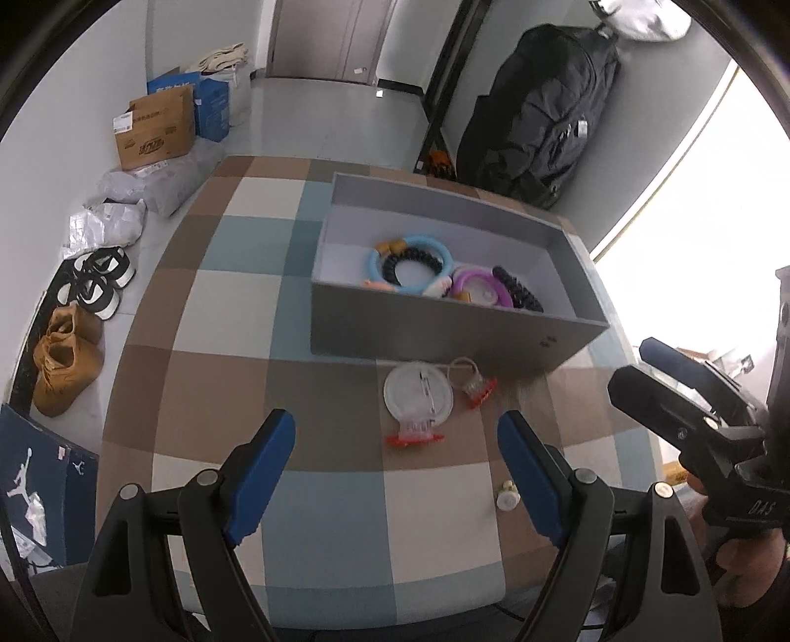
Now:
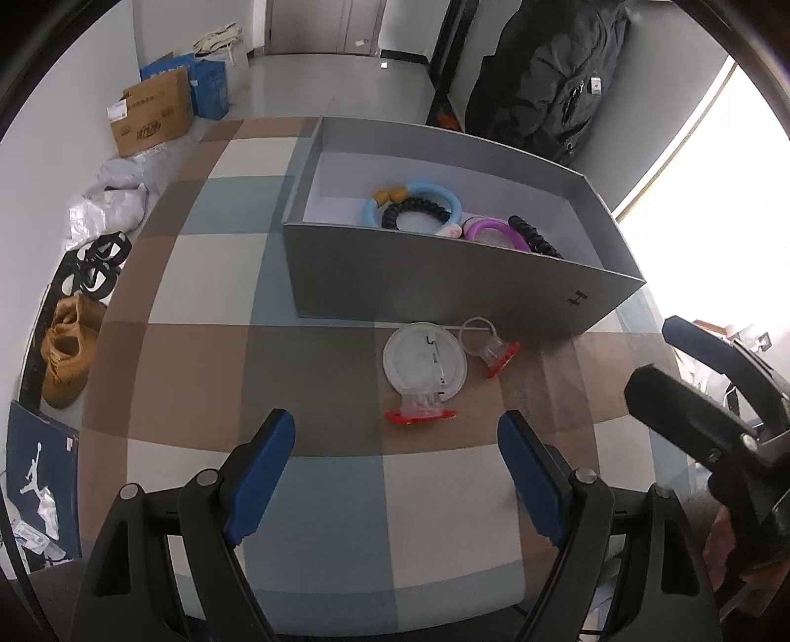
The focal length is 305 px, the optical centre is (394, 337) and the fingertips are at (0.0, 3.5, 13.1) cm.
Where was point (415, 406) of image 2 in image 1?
[411, 431]
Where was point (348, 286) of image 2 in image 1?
[358, 332]
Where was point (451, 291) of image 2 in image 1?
[442, 338]
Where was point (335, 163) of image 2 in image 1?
[344, 215]
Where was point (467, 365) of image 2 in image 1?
[453, 397]
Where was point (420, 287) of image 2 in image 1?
[417, 334]
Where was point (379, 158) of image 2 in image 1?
[382, 213]
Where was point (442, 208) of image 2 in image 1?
[435, 259]
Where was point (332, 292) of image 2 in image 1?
[344, 336]
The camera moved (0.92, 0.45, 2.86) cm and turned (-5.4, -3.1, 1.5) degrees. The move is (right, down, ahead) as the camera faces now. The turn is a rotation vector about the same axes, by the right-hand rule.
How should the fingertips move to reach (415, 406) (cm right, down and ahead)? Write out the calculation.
In image 1: (411, 431)
Lens distortion: too large to triangulate
Estimated depth ≈ 13.1 cm
Right of the camera = (x − centre x) × depth / focal length = (415 − 394) × 13.1 / 305 = 0.9 cm
Down from the camera = (y − centre y) × depth / focal length = (406 − 337) × 13.1 / 305 = 3.0 cm
From the fingertips = (right, down, depth) − fingertips = (0.9, 3.0, 13.1) − (0.0, 3.5, 13.1) = (0.9, -0.5, 0.0) cm
Would the fingertips close on that exact spot? yes
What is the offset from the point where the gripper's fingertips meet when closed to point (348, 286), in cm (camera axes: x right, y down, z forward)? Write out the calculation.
In image 1: (358, 332)
Lens distortion: small
Without the rotation = (358, 332) rotated by (5.4, 3.1, -1.5) degrees = (374, 304)
Shift in x = 374 − 348 = 26 px
Pixels from centre = 374 − 394 = -20 px
Depth = (focal length × move right − pixels from centre × move ahead) / shift = (305 × 0.92 − (-20) × 2.86) / 26 = (280.6 − (-57.2)) / 26 = 337.8 / 26 = 13.0 cm
Right of the camera = (x − centre x) × depth / focal length = (348 − 394) × 13.0 / 305 = -2.0 cm
Down from the camera = (y − centre y) × depth / focal length = (286 − 337) × 13.0 / 305 = -2.2 cm
From the fingertips = (right, down, depth) − fingertips = (-2.0, -2.2, 13.0) − (0.0, 3.5, 13.1) = (-2.0, -5.7, -0.1) cm
Would the fingertips close on that exact spot? no
